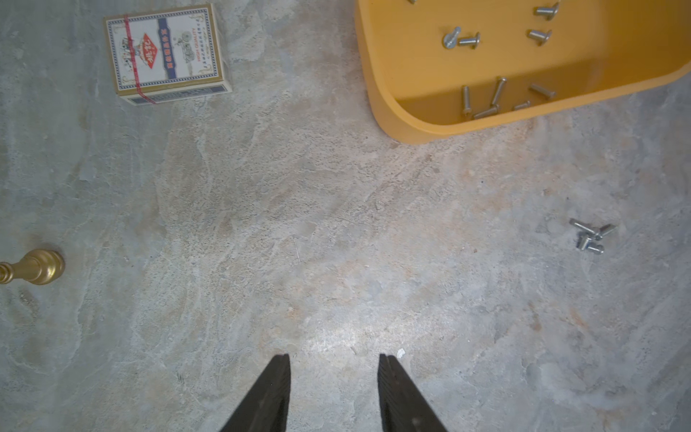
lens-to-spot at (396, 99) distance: 217 mm
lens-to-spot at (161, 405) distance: 223 mm
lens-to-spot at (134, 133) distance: 213 mm
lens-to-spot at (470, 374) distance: 233 mm
